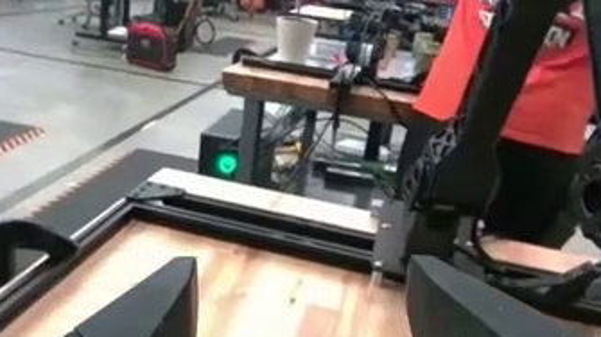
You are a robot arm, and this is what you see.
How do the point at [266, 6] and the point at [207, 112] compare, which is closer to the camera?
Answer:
point at [207, 112]
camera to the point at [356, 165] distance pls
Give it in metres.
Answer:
2.82
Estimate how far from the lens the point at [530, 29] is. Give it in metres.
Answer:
0.51
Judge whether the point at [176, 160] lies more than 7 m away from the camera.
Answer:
no
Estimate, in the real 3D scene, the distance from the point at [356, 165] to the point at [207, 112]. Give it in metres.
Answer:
1.65
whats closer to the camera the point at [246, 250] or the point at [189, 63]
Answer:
point at [246, 250]
